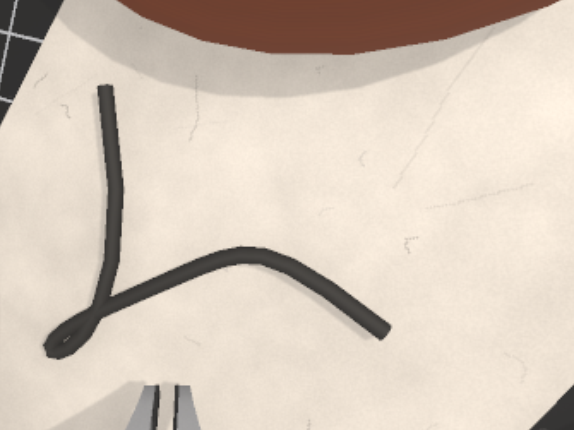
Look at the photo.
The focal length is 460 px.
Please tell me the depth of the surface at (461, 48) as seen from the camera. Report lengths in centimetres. ~14.1 centimeters
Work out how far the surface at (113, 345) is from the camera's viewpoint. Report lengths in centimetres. ~16.3 centimeters
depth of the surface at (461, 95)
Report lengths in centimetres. ~14.2 centimeters
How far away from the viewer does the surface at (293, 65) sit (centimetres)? ~14.7 centimeters
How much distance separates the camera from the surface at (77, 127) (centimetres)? ~15.8 centimeters
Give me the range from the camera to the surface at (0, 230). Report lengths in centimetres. ~16.6 centimeters
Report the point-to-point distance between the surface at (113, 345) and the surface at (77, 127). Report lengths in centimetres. ~8.3 centimeters
